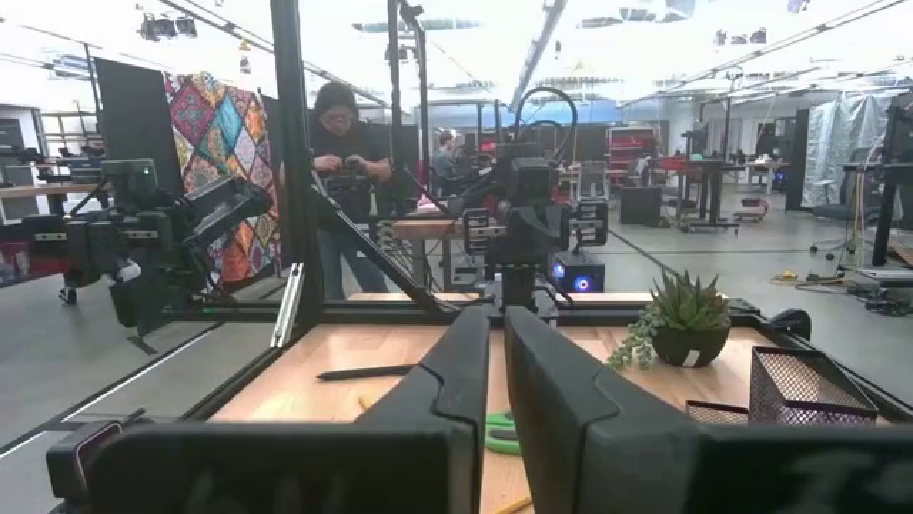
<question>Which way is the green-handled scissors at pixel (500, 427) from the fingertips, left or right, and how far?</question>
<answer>0.035m right</answer>
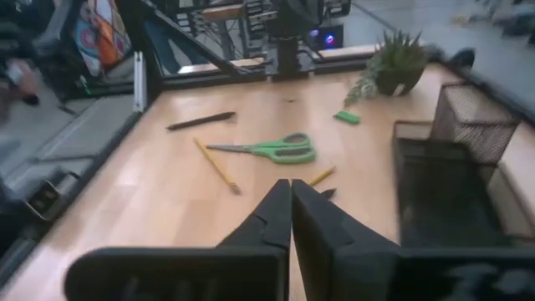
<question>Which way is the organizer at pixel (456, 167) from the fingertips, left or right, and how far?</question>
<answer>0.217m right</answer>
